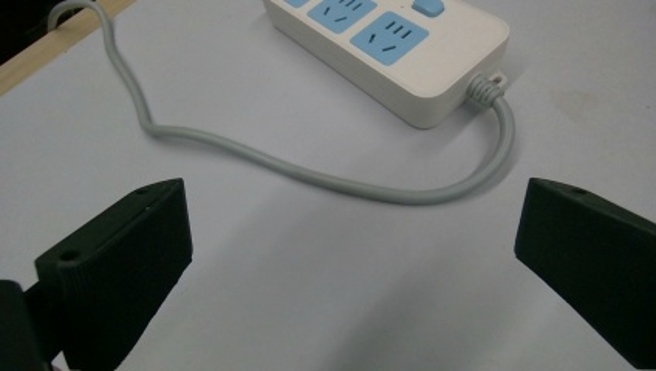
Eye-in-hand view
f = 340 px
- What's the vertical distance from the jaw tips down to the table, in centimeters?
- Roughly 6.8 cm
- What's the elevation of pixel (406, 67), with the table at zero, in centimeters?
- Roughly 2.7 cm
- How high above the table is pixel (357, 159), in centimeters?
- Roughly 0.0 cm
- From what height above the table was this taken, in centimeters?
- Roughly 16.9 cm
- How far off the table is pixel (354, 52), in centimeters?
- Roughly 2.8 cm
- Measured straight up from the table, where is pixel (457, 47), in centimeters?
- Roughly 2.8 cm
